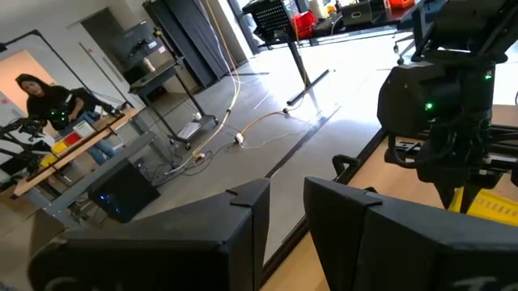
| sideways offset of the yellow basket at (484,207) from fingertips | Right by 33.1 centimetres |
| forward fingertip travel left to the yellow basket at (484,207) | 24.7 centimetres |
| in-hand camera vertical offset from the gripper axis to the yellow basket at (484,207) | Down by 16.6 centimetres |
